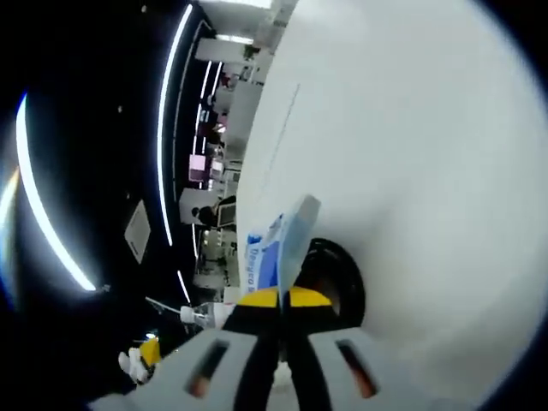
I'd like the distance from the camera to pixel (222, 105). In m, please. Leave out the unit. Answer: 2.158
Please report how much more distance separates the camera from pixel (343, 85) than from pixel (385, 169). In m, please. Leave out the unit. Answer: 0.049
Who is nearer to the camera, pixel (385, 288) or pixel (202, 76)? Answer: pixel (385, 288)
Camera distance of pixel (138, 175)? In m, please. Leave out the unit. Answer: 2.732
What's the 3D distance pixel (138, 175) to pixel (191, 315)? In m, please. Leave out the unit. Answer: 3.791
Guess how far pixel (191, 315) is from the lens. In m, please. Leave out the unit. Answer: 0.259
distance pixel (202, 76) and pixel (343, 85)
In m, please. Leave out the unit. Answer: 6.078
